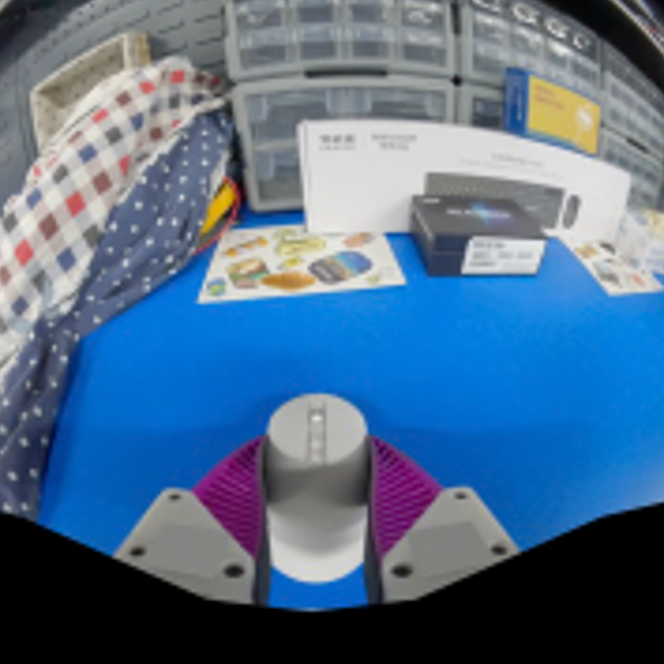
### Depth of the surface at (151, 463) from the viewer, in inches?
Roughly 7.6in.

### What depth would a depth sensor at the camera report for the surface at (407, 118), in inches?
Depth: 13.3in.

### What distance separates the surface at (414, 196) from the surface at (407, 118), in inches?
Straight line: 4.3in.

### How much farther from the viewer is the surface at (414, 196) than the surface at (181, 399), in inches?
About 4.6in.

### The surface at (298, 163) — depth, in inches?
Somewhere near 14.9in.

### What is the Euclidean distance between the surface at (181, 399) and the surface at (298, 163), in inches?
About 12.4in.

